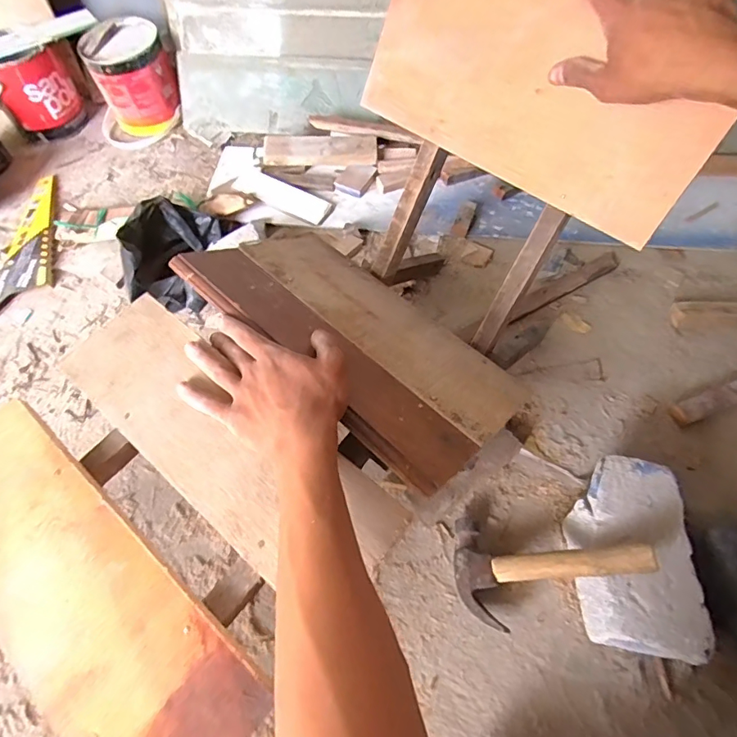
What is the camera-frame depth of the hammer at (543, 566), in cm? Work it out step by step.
Edges: (455, 538), (657, 569)
Physical size parallel to the image plane ≈ 23.7 cm
Size in the image = √((657 - 455)² + (569 - 538)²) = 204 px
Focal length ≈ 470 px
Distance = focal length × physical size / size in the image = 470 × 23.7 / 204 = 54.6 cm
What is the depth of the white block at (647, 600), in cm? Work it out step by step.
Edges: (607, 455), (656, 656)
Physical size parallel to the image plane ≈ 24.8 cm
Size in the image = √((656 - 607)² + (656 - 455)²) = 207 px
Distance = focal length × physical size / size in the image = 470 × 24.8 / 207 = 56.3 cm
